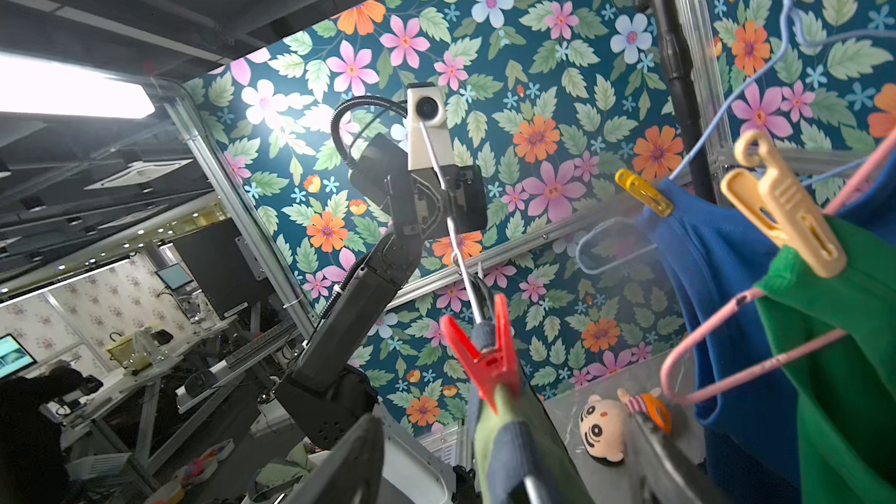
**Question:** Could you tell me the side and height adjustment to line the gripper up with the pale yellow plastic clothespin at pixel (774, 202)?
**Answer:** Just 11.1 cm to the right and 4.0 cm up.

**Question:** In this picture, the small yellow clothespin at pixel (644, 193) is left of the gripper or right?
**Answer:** Right, no doubt.

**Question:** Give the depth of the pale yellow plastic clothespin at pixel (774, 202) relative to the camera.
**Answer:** Maybe 13.5 cm.

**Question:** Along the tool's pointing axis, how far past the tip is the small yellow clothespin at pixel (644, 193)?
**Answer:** That'd be 19.2 cm.

